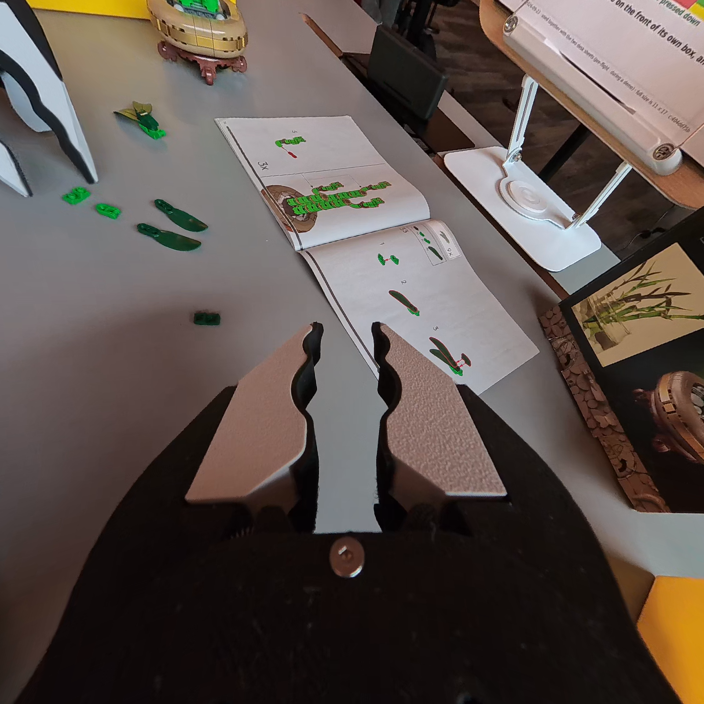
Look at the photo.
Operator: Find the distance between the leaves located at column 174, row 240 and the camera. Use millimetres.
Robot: Maybe 241 mm.
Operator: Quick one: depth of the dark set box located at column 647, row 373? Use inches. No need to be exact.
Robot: 9 in from the camera.
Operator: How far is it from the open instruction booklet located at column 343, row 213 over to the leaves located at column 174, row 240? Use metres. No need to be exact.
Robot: Roughly 0.16 m.
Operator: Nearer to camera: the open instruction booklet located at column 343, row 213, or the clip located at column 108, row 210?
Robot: That's the clip.
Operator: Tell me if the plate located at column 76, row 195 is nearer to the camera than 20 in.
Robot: yes
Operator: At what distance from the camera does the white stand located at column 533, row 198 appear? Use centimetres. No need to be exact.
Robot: About 42 cm from the camera.
